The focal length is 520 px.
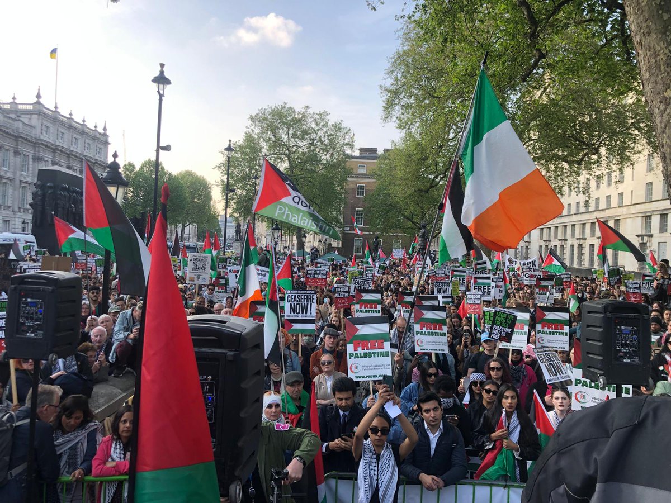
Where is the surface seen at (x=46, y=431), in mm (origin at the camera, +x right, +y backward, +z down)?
(-2007, -3621, 1249)

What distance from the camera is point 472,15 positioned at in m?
13.8

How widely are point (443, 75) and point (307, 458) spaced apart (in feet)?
87.7

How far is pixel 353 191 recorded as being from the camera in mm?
75750

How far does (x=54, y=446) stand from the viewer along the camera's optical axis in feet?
12.2

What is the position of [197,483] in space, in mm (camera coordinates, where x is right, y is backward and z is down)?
(-636, -2395, 1065)

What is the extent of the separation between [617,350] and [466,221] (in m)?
2.55

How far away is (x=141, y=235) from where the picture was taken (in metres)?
14.7

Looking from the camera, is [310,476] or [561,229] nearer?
[310,476]

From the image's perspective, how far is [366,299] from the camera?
32.2 feet

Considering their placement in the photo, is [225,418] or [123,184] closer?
[225,418]

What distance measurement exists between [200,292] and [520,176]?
45.4 feet

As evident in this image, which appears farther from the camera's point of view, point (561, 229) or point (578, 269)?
point (561, 229)

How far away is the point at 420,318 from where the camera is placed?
25.3 ft

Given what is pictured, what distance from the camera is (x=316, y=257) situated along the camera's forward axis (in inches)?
1638

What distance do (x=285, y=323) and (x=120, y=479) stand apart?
518 cm

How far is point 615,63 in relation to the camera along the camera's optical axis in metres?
15.5

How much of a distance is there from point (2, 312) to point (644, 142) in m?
39.3

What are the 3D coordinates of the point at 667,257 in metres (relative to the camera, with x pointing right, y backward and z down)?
(26.39, -41.38, 0.47)

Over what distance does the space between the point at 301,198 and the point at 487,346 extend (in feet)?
11.9

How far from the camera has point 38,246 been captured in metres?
17.3

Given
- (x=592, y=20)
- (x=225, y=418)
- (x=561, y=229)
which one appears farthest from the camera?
(x=561, y=229)

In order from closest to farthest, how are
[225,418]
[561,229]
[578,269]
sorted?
[225,418] → [578,269] → [561,229]
